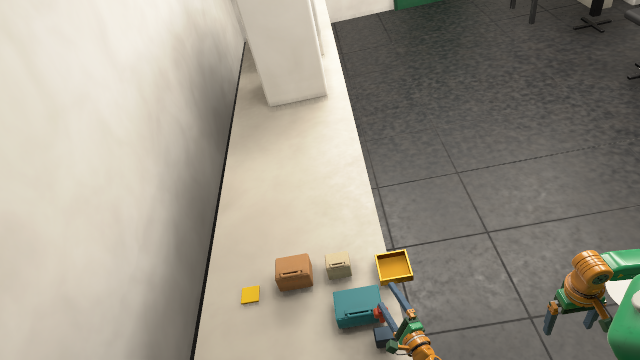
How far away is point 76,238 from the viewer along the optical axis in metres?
1.618

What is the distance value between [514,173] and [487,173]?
0.595ft

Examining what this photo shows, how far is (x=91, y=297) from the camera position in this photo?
64.53 inches

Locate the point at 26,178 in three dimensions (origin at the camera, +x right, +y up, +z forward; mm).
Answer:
(-1023, 5, 1426)

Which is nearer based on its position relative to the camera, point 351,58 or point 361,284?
point 361,284

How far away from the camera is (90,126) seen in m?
1.849

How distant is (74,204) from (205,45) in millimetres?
2628

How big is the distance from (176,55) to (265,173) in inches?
61.40

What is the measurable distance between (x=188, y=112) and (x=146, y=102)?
66.1 cm

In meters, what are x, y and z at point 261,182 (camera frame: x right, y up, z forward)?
(-0.293, -0.013, 2.047)

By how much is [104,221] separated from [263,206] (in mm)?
703

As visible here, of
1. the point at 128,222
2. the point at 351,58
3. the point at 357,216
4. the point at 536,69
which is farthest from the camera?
the point at 351,58

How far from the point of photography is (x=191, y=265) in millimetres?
2632

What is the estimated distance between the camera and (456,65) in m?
4.218

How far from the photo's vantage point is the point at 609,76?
11.762 feet

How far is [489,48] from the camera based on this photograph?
14.260 ft

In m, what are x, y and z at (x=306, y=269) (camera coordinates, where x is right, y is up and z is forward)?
(-0.049, -0.327, 1.495)

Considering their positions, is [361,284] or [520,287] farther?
[520,287]

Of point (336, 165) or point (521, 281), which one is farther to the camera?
point (521, 281)

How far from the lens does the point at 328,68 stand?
2818 mm

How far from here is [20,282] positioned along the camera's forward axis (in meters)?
1.320

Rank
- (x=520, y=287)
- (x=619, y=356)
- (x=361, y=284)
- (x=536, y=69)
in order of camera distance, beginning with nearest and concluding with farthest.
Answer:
(x=619, y=356)
(x=361, y=284)
(x=520, y=287)
(x=536, y=69)

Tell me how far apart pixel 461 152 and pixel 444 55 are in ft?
5.447
